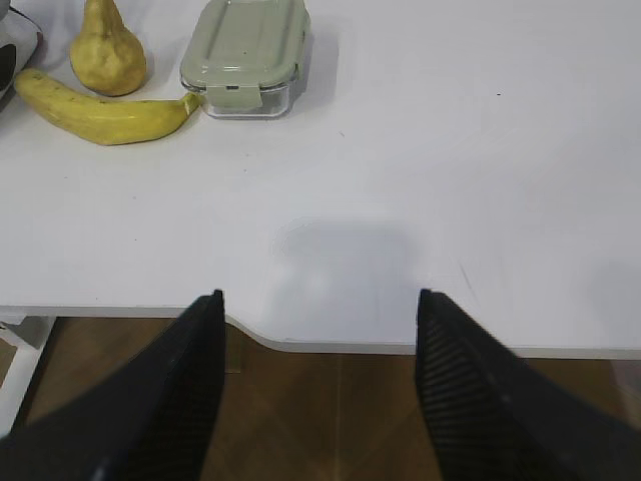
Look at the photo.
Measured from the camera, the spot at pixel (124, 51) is 46.0 centimeters away.
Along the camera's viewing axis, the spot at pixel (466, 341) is 9.2 centimeters out.
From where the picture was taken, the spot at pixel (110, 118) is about 43.1 centimeters away.
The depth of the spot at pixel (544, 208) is 38.3 centimeters.
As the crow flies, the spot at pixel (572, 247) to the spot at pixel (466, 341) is 31.0 centimeters.
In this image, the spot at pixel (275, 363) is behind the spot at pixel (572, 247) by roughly 86.8 centimeters.
